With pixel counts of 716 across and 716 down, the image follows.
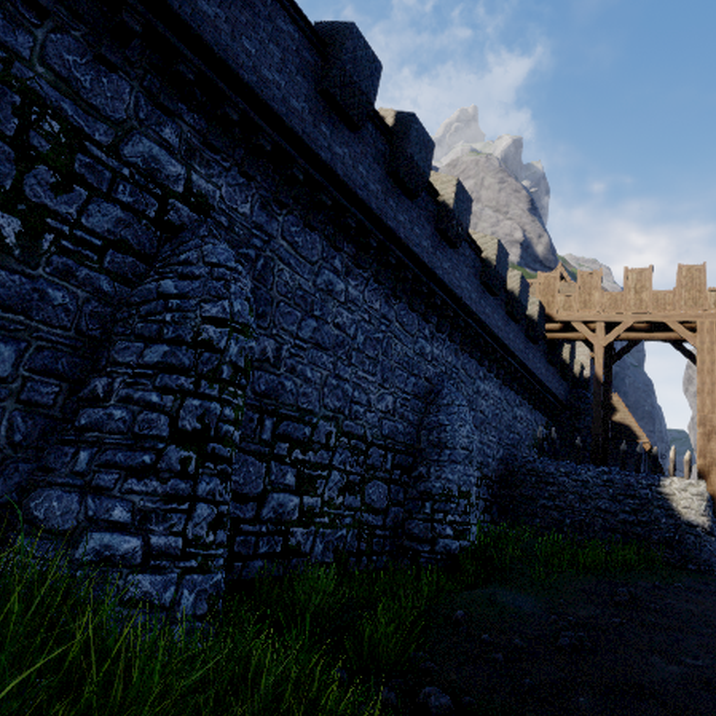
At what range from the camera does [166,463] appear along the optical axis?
6955mm

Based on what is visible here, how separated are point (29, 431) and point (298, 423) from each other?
530cm

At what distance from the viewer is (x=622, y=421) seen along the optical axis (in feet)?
101

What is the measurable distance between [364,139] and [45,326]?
824 cm

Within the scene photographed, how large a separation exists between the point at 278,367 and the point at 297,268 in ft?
7.14

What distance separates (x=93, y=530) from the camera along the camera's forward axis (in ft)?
21.2

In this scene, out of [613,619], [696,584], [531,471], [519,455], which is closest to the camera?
[613,619]

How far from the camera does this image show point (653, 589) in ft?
44.4

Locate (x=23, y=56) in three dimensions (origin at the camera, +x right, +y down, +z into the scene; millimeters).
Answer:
(-4315, -3899, 6469)

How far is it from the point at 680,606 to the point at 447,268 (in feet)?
34.9

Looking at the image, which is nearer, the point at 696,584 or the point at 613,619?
the point at 613,619

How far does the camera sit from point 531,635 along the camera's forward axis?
934 cm

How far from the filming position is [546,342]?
2606 centimetres

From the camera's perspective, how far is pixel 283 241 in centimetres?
1056

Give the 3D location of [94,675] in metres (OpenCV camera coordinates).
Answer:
(-1.36, 1.64, 2.84)

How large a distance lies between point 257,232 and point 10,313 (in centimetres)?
457

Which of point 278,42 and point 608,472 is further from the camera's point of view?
point 608,472

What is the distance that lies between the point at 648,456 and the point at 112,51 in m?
36.4

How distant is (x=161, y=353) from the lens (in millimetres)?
7340

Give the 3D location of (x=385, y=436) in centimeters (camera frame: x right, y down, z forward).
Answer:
(76, 210, 1419)

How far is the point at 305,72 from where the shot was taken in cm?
1016

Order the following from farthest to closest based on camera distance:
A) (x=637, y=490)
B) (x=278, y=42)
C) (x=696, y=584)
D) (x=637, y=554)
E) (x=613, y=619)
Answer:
(x=637, y=490)
(x=637, y=554)
(x=696, y=584)
(x=613, y=619)
(x=278, y=42)

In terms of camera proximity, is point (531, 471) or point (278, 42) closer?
point (278, 42)
